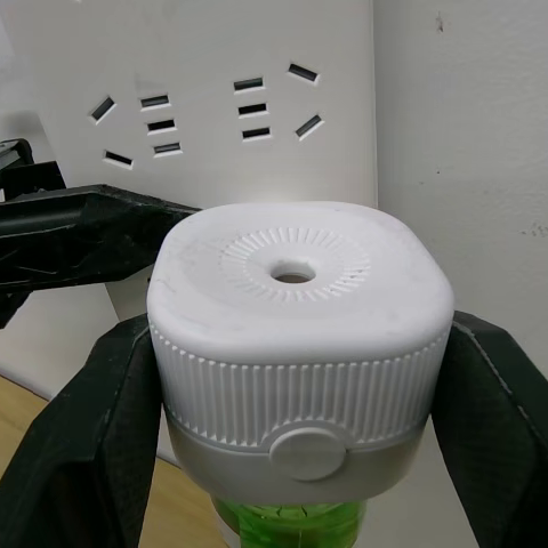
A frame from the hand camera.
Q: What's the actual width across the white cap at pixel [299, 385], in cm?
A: Just about 5.0 cm.
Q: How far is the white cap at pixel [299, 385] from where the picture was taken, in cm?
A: Approximately 7.1 cm.
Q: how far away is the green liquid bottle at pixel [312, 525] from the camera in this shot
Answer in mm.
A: 97 mm from the camera.
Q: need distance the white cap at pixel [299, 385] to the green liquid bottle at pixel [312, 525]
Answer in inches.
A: Best guess: 1.8 in.
